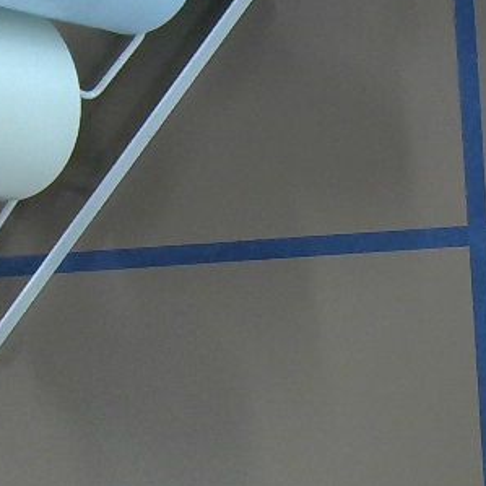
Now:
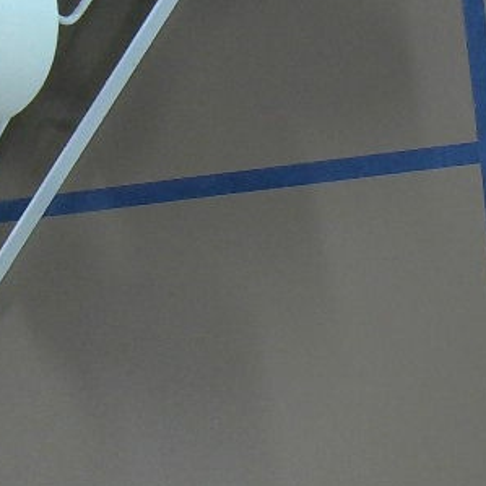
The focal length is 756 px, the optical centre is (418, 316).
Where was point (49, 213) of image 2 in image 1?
[61, 270]
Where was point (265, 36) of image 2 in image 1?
[274, 117]
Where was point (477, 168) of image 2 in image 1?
[465, 250]
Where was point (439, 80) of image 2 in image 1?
[434, 167]
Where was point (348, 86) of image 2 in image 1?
[348, 168]
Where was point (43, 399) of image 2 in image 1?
[44, 444]
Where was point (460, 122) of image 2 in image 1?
[452, 207]
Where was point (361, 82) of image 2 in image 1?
[361, 164]
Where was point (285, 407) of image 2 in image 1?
[271, 465]
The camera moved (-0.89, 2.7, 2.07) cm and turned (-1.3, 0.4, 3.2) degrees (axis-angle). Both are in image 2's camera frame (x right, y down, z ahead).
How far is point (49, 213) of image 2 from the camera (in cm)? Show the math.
Same point in image 1: (61, 270)
Lens distortion: small
Without the rotation = (61, 270) rotated by (1.3, -0.4, -3.2) degrees = (52, 273)
Parallax in y = 273 − 213 = 60 px
Pixels from centre = 273 − 316 = -43 px
Depth = (focal length × move down − pixels from centre × move ahead) / parallax = (756 × 2.7 − (-43) × 2.07) / 60 = (2041.2 − (-89.01)) / 60 = 2130.21 / 60 = 35.5 cm
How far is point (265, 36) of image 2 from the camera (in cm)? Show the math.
Same point in image 1: (274, 117)
Lens distortion: small
Without the rotation = (274, 117) rotated by (1.3, -0.4, -3.2) degrees = (256, 107)
Parallax in y = 107 − 36 = 71 px
Pixels from centre = 107 − 316 = -209 px
Depth = (focal length × move down − pixels from centre × move ahead) / parallax = (756 × 2.7 − (-209) × 2.07) / 71 = (2041.2 − (-432.63)) / 71 = 2473.83 / 71 = 34.8 cm
